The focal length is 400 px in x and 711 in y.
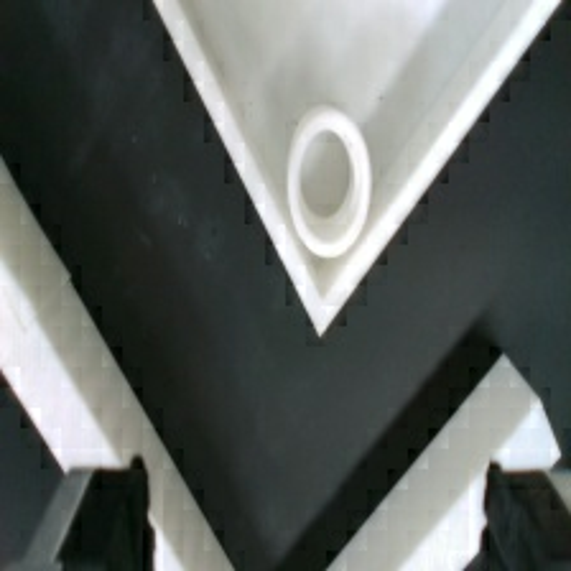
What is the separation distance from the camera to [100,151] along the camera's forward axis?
0.178 m

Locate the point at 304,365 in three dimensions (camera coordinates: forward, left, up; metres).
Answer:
(0.198, -0.007, -0.023)

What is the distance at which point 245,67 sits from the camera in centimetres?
17.1

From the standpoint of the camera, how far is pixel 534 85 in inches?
7.13

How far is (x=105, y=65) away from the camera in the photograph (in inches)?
6.79

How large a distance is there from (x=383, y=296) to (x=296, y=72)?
0.072m

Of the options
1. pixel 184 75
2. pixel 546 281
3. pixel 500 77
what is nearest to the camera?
pixel 500 77

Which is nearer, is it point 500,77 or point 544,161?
point 500,77

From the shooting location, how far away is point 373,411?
0.666ft

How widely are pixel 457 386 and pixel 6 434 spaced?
22.3 centimetres

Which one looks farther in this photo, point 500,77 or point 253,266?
point 253,266

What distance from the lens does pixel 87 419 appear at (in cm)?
17.0

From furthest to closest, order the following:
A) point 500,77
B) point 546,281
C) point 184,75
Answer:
point 546,281, point 184,75, point 500,77

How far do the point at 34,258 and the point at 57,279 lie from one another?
0.010m

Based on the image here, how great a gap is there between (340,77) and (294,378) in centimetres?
8.3

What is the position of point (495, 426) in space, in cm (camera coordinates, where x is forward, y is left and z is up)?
(18.7, -9.5, -3.8)

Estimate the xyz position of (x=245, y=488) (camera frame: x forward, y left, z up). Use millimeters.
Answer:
(208, 22, -60)

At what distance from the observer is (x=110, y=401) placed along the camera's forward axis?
0.593ft

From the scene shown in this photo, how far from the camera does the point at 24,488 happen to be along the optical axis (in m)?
0.202

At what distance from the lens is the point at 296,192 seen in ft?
0.511

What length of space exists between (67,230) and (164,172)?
4.7 centimetres

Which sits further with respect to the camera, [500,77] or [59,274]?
[59,274]

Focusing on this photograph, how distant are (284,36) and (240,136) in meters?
0.038
